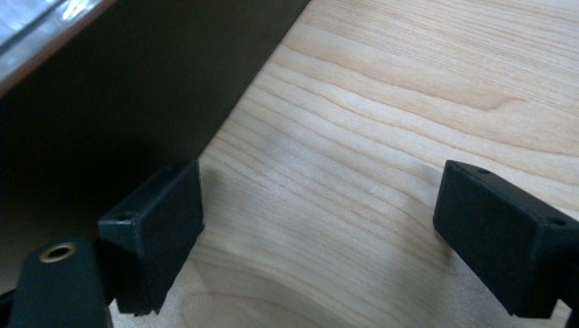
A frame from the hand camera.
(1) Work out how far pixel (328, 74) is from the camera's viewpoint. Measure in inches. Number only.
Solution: 5.2
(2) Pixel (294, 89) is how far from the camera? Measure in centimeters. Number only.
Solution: 12.8
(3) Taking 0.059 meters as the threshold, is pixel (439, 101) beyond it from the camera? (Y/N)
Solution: Y
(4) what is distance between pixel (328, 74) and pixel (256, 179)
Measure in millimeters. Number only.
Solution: 59
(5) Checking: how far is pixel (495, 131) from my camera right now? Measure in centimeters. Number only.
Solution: 11.7
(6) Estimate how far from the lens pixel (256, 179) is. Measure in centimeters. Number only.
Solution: 10.8
